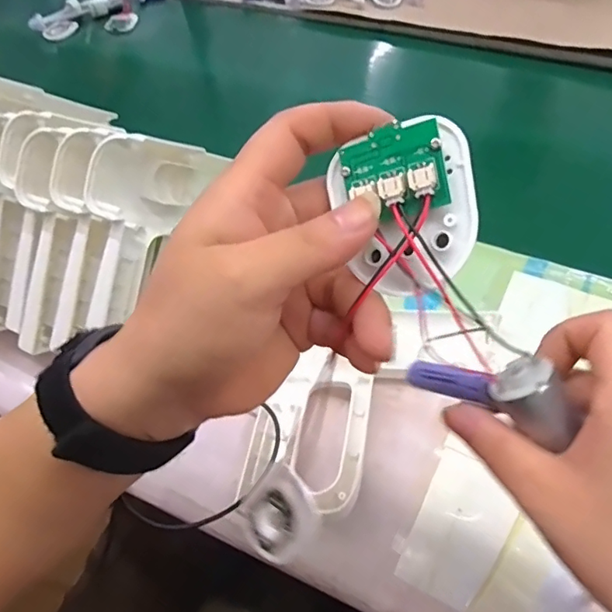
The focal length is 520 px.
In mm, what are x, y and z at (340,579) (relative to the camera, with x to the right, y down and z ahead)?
(25, 191, 350)

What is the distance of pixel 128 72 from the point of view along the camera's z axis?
1470 millimetres

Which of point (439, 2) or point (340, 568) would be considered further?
point (439, 2)

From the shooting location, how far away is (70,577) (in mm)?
414

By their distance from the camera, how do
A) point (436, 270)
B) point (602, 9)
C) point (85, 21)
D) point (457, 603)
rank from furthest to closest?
point (85, 21) > point (602, 9) > point (457, 603) > point (436, 270)

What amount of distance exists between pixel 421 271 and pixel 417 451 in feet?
0.861

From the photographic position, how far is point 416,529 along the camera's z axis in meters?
0.363

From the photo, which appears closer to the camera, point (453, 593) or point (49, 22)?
point (453, 593)

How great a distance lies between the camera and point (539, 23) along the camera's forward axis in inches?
35.64

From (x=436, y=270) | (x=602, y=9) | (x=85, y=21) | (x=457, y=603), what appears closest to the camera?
(x=436, y=270)

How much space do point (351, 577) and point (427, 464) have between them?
0.101m

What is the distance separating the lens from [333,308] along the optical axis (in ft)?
0.645

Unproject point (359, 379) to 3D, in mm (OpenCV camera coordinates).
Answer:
(45, 61, 421)

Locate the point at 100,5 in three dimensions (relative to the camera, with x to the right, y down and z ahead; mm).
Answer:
(-361, -528, 962)

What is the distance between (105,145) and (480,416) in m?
0.327

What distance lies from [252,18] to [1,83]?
59.8 centimetres

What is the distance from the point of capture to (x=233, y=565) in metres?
0.645

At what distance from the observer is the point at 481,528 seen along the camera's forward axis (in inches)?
14.16

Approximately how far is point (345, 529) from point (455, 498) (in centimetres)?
8.6

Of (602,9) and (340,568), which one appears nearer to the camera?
(340,568)

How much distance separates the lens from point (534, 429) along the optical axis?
18.6 centimetres

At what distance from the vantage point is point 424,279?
177 millimetres

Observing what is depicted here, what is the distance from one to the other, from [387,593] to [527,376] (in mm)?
237
